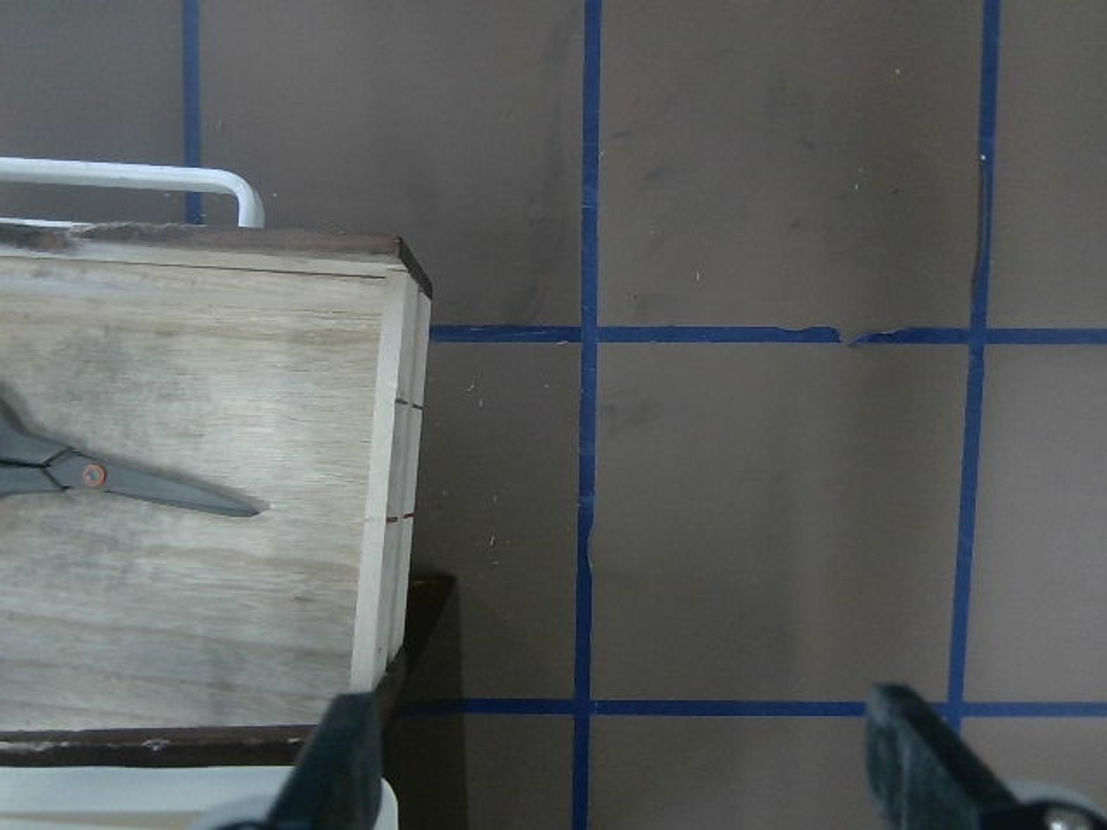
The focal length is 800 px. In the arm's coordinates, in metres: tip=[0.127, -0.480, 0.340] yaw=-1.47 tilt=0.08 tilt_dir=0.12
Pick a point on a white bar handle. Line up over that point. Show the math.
White bar handle: at (28, 172)
Spot straight below the gripper: (583, 497)
Error right in the picture ~ -0.255 m
Error up in the picture ~ 0.174 m
Picture right, in the arm's axes = (cos(yaw), sin(yaw)) = (cos(-1.47), sin(-1.47)) = (0.101, -0.995)
Picture up, in the arm's axes = (-sin(yaw), cos(yaw)) = (0.995, 0.101)
Move = error right * picture right + error up * picture up = -0.255 * (0.101, -0.995) + 0.174 * (0.995, 0.101) = (0.147, 0.271) m
Goal = tip + move = (0.127, -0.480) + (0.147, 0.271) = (0.274, -0.209) m
Length of the move = sqrt(0.147**2 + 0.271**2) = 0.308 m
Already lined up (within 0.02 m)? 0.308 >= 0.02, so no
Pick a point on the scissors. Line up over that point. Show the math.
Scissors: at (37, 466)
Spot straight below the gripper: (583, 497)
Error right in the picture ~ -0.264 m
Error up in the picture ~ 0.036 m
Picture right, in the arm's axes = (cos(yaw), sin(yaw)) = (cos(-1.47), sin(-1.47)) = (0.101, -0.995)
Picture up, in the arm's axes = (-sin(yaw), cos(yaw)) = (0.995, 0.101)
Move = error right * picture right + error up * picture up = -0.264 * (0.101, -0.995) + 0.036 * (0.995, 0.101) = (0.009, 0.266) m
Goal = tip + move = (0.127, -0.480) + (0.009, 0.266) = (0.136, -0.214) m
Length of the move = sqrt(0.009**2 + 0.266**2) = 0.266 m
Already lined up (within 0.02 m)? 0.266 >= 0.02, so no
